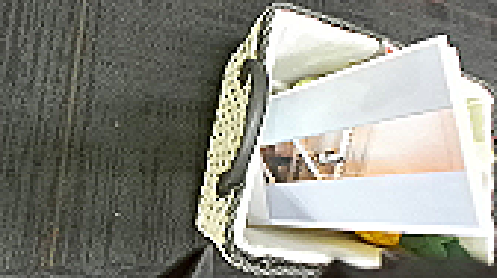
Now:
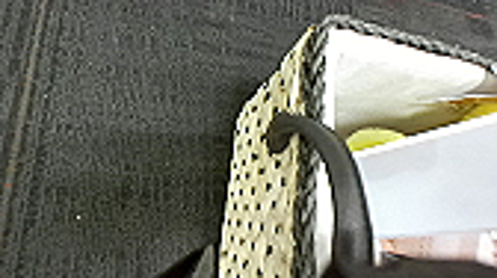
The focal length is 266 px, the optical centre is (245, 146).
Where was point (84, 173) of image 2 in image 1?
[120, 95]
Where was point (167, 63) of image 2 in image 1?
[176, 24]
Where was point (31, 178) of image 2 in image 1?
[86, 96]
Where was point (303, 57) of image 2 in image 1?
[260, 26]
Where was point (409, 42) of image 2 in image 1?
[328, 21]
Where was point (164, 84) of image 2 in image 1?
[174, 39]
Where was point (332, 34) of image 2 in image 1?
[278, 13]
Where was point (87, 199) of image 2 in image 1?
[122, 113]
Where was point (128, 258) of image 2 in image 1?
[148, 153]
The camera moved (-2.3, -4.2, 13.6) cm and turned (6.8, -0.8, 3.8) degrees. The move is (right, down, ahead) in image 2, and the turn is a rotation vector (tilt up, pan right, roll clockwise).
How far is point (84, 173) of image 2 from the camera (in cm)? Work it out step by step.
In image 1: (120, 95)
Lens distortion: small
Without the rotation = (120, 95) rotated by (-6.8, 0.8, -3.8) degrees = (124, 135)
Disparity in x = 124 - 84 = 40 px
Pixels from centre = 124 - 245 = -121 px
Depth = (focal length * move right - pixels from centre * move ahead) / disparity = (266 * (-2.3) - (-121) * 13.6) / 40 = (-611.8 - (-1645.6)) / 40 = 1033.8 / 40 = 25.8 cm
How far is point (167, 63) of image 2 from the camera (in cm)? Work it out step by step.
In image 1: (176, 24)
Lens distortion: small
Without the rotation = (176, 24) rotated by (-6.8, 0.8, -3.8) degrees = (176, 65)
Disparity in x = 176 - 167 = 9 px, too small to triangulate
Depth by eye ~ 31.3 cm
